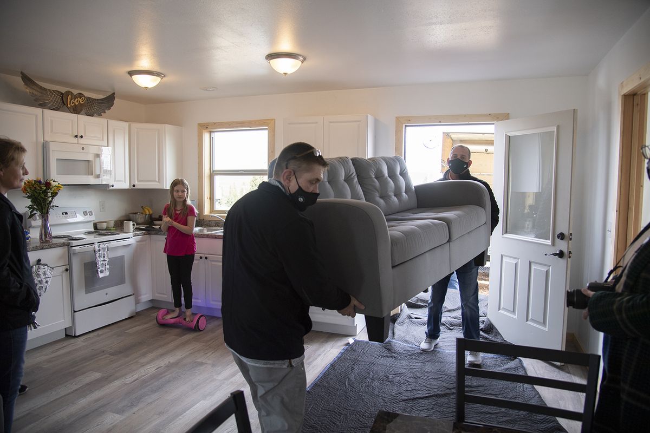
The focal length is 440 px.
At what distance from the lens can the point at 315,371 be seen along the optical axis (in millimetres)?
3430

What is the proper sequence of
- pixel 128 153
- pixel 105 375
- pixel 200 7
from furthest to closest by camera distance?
pixel 128 153
pixel 105 375
pixel 200 7

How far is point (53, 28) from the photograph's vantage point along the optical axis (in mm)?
2912

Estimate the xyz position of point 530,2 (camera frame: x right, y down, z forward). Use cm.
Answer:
(113, -118, 242)

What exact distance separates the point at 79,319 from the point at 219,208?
6.86ft

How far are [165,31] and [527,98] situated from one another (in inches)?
130

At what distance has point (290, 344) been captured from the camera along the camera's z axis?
1.62 meters

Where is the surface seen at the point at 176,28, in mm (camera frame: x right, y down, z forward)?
(-981, -1241, 2898)

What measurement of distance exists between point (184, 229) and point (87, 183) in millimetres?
1356

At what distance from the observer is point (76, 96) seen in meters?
4.46

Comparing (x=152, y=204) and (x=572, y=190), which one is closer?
(x=572, y=190)

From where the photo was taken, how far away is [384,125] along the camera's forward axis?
187 inches

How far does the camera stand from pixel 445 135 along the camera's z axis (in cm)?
657

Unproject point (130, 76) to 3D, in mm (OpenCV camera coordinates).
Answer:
(-1857, -1341, 4191)

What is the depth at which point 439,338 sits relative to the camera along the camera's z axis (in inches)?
160

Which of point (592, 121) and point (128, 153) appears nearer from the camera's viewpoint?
point (592, 121)

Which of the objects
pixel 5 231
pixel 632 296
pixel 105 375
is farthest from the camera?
pixel 105 375

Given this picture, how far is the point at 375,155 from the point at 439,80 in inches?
39.5

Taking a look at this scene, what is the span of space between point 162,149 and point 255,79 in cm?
166

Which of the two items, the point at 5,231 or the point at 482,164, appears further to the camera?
the point at 482,164

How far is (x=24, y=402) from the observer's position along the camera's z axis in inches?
114

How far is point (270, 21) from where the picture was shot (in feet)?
9.05

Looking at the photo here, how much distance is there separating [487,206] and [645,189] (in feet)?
2.98
